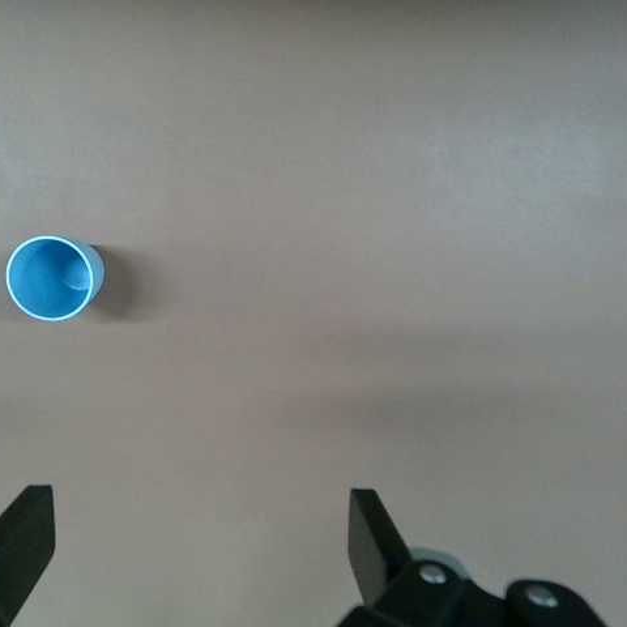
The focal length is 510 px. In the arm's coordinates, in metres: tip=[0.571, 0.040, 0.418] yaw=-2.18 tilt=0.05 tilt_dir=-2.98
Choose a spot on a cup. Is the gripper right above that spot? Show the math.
Cup: pixel (55, 273)
Spot straight below the gripper: (214, 314)
Offset right in the image ≈ -0.171 m
Offset up in the image ≈ 0.050 m
Image right, in the arm's axes = (cos(yaw), sin(yaw)) = (cos(-2.18), sin(-2.18)) = (-0.572, -0.820)
Image up, in the arm's axes = (-sin(yaw), cos(yaw)) = (0.820, -0.572)
Move = offset right × image right + offset up × image up = -0.171 × (-0.572, -0.820) + 0.050 × (0.820, -0.572) = (0.139, 0.112) m
Target = tip + move = (0.571, 0.040) + (0.139, 0.112) = (0.710, 0.152) m
Distance to move = √(0.139² + 0.112²) = 0.179 m
Lined up (within 0.02 m)? 0.179 ≥ 0.02, so no
